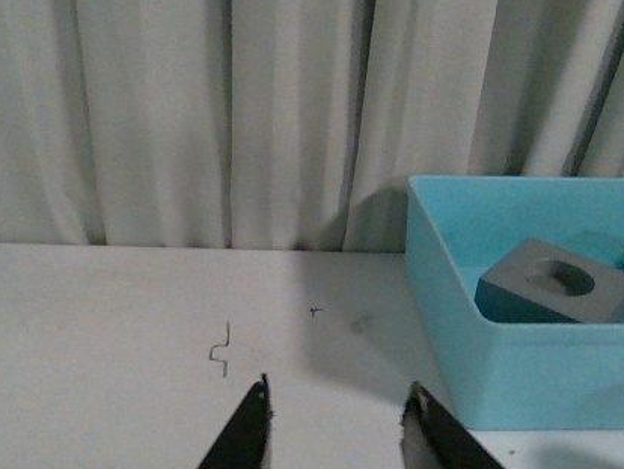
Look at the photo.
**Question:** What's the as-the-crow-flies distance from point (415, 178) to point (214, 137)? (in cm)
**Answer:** About 19.6 cm, straight-line.

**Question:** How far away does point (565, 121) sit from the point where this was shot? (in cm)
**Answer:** 58.8 cm from the camera.

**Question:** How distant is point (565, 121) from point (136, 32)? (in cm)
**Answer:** roughly 40.3 cm

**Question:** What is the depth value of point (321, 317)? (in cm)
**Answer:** About 55.2 cm from the camera.

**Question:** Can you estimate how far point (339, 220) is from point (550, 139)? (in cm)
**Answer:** Around 21.8 cm, point to point.

